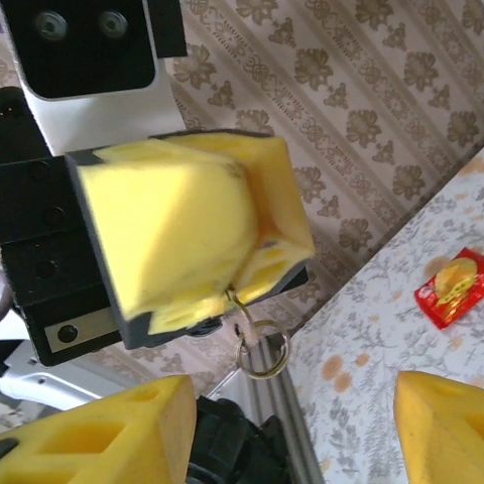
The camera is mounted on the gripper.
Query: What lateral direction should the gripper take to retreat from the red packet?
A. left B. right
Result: A
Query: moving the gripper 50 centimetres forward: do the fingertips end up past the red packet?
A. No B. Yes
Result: B
